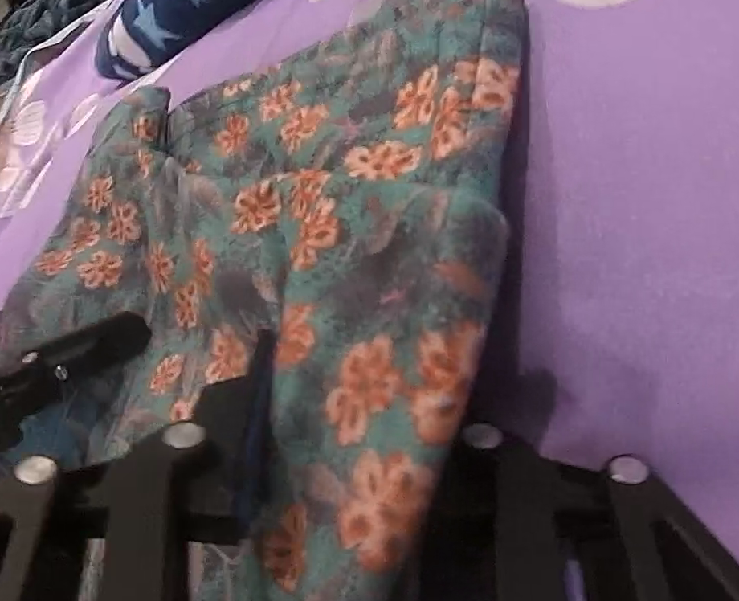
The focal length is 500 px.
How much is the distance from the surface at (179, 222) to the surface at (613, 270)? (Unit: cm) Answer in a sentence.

The 3D distance between the surface at (179, 222) and the surface at (613, 270) comes to 13.7 centimeters.

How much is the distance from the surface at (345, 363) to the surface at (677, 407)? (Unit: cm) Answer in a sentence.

The 3D distance between the surface at (345, 363) and the surface at (677, 407) comes to 6.2 centimeters.

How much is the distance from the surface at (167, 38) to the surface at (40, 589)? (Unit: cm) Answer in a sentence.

The 3D distance between the surface at (167, 38) and the surface at (40, 589) comes to 38.6 centimeters.

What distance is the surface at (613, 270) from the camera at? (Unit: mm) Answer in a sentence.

Measured from the camera, the surface at (613, 270) is 85 millimeters away.

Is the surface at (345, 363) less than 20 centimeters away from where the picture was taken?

yes

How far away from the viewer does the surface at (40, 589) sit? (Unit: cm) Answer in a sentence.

From where the picture was taken, the surface at (40, 589) is about 4.8 centimeters away.

